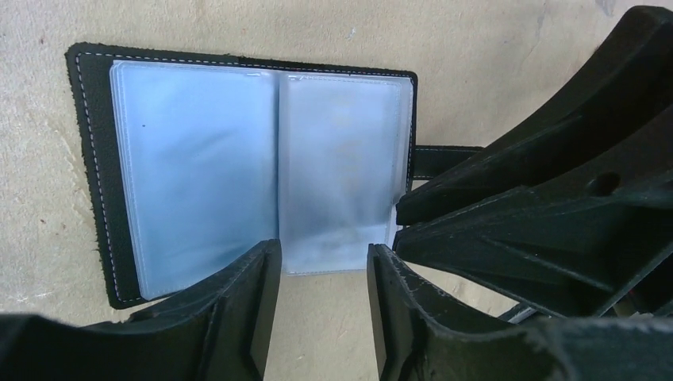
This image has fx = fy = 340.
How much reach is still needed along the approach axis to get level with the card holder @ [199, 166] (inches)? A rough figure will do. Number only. 1
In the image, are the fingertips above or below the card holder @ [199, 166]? below
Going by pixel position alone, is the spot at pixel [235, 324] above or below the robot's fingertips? below
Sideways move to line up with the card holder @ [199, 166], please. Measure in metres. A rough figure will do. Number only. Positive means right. -0.05
